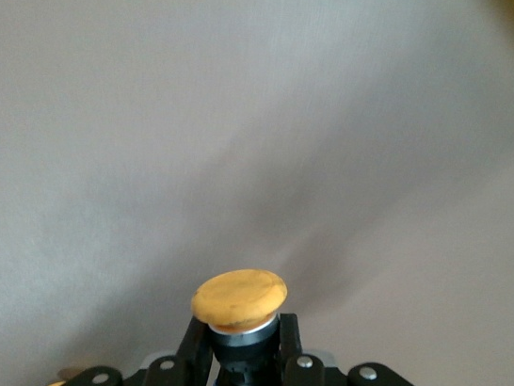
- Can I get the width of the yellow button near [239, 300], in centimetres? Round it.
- Approx. 4 centimetres.
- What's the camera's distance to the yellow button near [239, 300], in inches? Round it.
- Approx. 5 inches.
